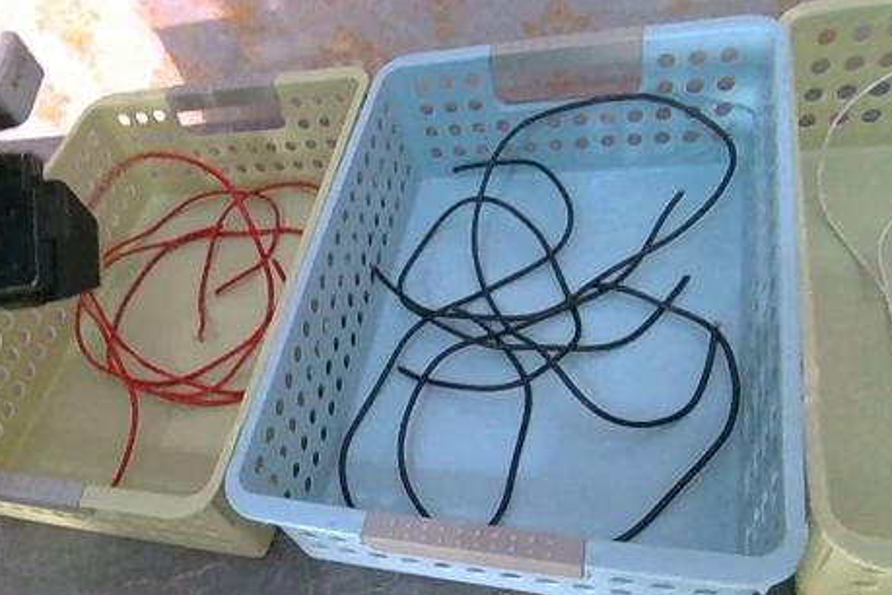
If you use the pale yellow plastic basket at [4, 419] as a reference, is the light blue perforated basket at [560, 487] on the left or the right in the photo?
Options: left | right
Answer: right
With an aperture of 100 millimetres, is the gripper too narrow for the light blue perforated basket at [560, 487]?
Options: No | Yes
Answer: Yes
